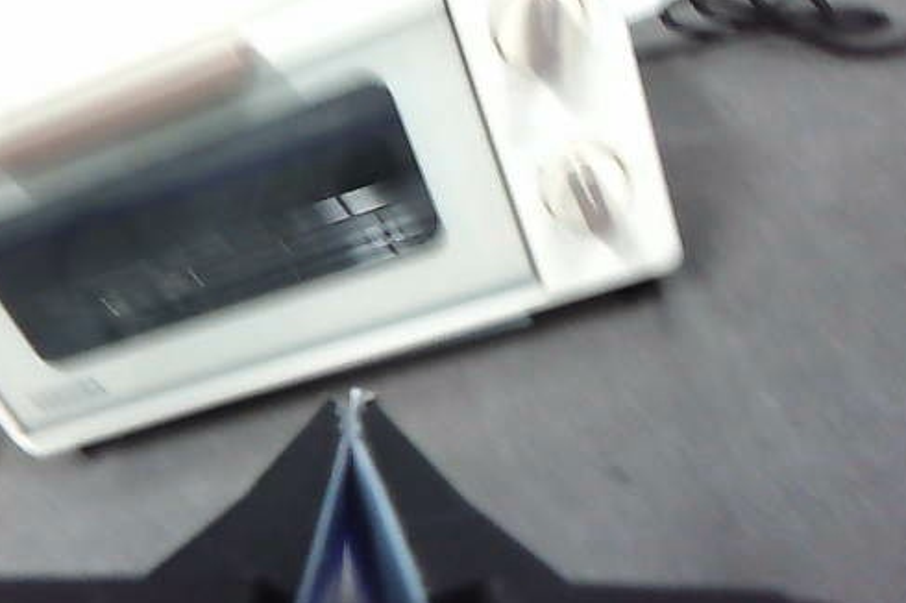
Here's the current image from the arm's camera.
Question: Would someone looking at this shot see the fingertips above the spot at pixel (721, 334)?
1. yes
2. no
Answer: 2

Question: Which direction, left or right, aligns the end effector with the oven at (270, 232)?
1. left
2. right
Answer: 1

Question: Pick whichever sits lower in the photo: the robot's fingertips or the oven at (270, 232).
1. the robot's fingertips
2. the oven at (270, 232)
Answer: 1

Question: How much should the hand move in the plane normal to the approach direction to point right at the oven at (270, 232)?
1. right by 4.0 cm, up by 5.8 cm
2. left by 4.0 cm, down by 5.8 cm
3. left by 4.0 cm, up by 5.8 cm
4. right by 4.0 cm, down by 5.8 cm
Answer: 2

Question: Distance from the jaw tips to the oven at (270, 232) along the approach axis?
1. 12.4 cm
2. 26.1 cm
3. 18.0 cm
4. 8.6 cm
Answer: 2

